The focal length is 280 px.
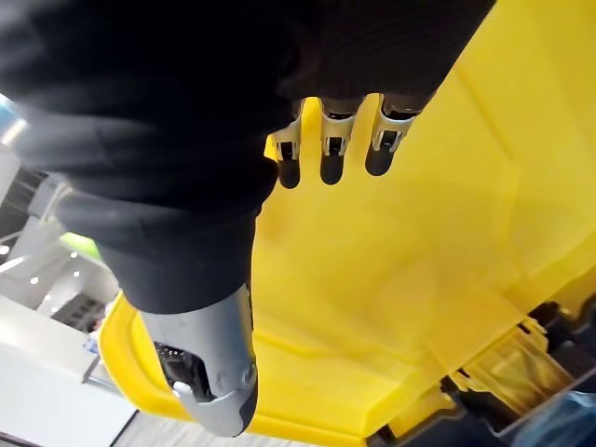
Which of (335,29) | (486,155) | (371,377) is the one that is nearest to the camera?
(335,29)

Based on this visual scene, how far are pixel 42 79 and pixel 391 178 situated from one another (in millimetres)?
208

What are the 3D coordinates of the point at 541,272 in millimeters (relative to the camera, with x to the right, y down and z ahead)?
(233, 36, 257)

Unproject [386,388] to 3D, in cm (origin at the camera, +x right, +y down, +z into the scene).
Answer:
(10.2, 16.2, 29.3)

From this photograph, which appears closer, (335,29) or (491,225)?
(335,29)

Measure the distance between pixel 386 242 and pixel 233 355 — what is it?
19.0 centimetres

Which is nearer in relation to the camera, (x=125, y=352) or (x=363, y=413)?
(x=125, y=352)

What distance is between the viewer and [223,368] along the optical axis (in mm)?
70

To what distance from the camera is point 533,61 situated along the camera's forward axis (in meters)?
0.212

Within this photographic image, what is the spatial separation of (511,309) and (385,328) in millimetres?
116

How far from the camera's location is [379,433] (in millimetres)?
300

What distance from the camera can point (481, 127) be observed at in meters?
0.220

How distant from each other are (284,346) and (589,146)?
0.328 metres

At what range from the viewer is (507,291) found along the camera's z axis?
256 mm

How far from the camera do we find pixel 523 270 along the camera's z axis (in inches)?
10.05

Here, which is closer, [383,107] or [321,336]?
[383,107]

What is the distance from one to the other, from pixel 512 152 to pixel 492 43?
8.8 centimetres

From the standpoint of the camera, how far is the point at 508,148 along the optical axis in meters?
0.233

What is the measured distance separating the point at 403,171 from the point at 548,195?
15.2 cm

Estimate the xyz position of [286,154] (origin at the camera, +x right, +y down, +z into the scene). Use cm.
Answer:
(-0.2, -4.2, 14.6)

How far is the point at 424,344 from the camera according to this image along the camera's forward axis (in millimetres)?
270

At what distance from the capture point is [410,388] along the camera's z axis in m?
0.285

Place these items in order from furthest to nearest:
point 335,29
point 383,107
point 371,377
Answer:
point 371,377 > point 383,107 > point 335,29
